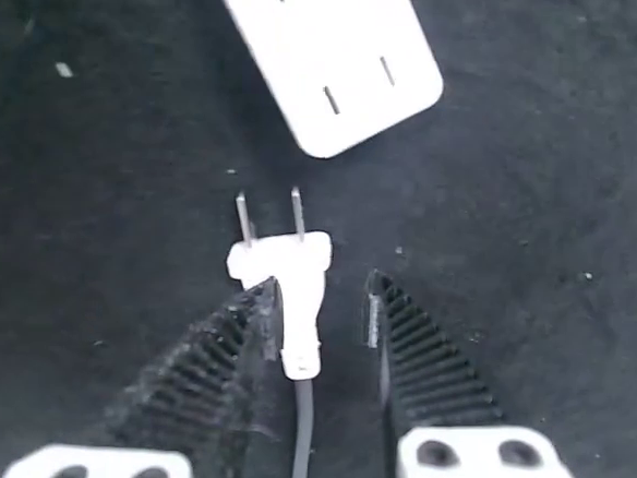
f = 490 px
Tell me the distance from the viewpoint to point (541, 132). Around 11.7 cm.
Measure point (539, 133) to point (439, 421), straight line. Looks like 7.2 cm.
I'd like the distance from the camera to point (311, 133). I'd say 9.1 cm.
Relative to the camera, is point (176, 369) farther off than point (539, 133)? Nope.
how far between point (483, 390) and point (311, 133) Best guess: 5.7 cm.
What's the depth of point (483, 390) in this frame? I'd say 9.2 cm.
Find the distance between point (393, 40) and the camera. It's about 8.7 cm away.
